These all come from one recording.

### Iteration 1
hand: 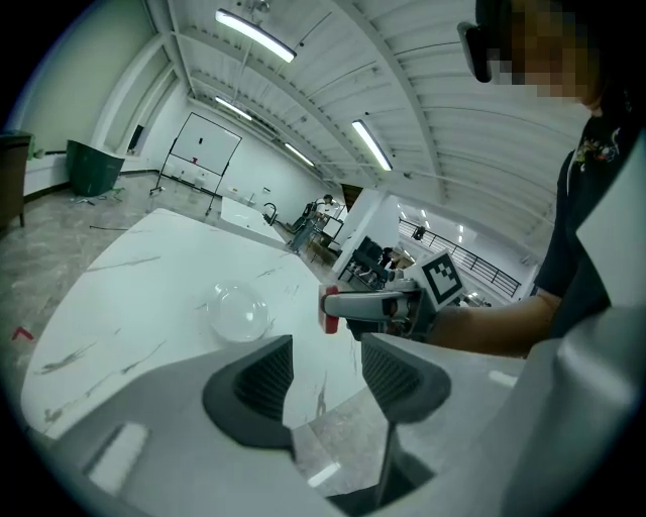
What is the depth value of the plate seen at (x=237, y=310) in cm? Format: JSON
{"value_cm": 29}

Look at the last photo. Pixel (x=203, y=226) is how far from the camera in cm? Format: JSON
{"value_cm": 53}


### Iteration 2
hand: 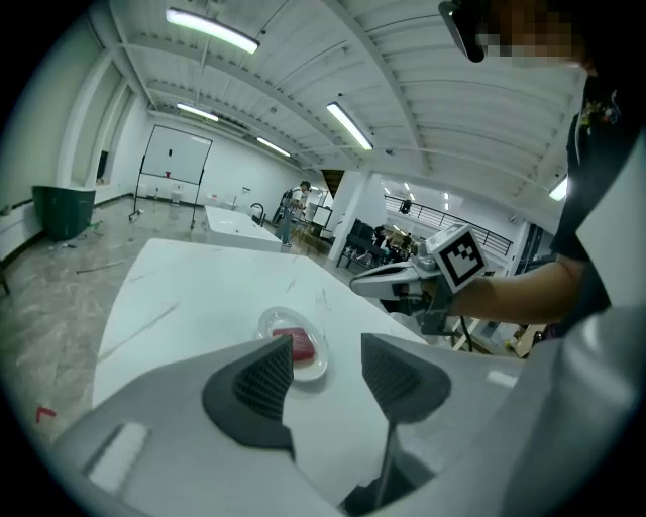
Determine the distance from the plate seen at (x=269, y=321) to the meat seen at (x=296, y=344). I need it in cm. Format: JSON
{"value_cm": 8}

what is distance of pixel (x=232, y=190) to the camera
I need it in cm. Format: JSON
{"value_cm": 459}

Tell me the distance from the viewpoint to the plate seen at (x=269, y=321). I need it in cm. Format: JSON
{"value_cm": 30}

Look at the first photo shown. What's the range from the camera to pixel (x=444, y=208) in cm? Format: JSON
{"value_cm": 269}

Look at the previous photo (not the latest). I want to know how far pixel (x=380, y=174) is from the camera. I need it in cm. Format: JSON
{"value_cm": 376}

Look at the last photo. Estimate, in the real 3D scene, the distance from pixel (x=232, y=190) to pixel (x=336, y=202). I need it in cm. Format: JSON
{"value_cm": 363}

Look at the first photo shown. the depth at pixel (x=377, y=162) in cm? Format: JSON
{"value_cm": 325}

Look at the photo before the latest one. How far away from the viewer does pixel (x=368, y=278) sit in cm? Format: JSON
{"value_cm": 350}

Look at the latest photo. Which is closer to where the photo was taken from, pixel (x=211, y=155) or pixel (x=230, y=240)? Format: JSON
{"value": "pixel (x=230, y=240)"}

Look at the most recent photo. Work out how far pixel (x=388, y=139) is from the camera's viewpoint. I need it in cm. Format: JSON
{"value_cm": 243}

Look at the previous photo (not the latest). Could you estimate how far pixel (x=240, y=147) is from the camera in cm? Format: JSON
{"value_cm": 409}

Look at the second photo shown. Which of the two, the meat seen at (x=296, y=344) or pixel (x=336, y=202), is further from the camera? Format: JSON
{"value": "pixel (x=336, y=202)"}

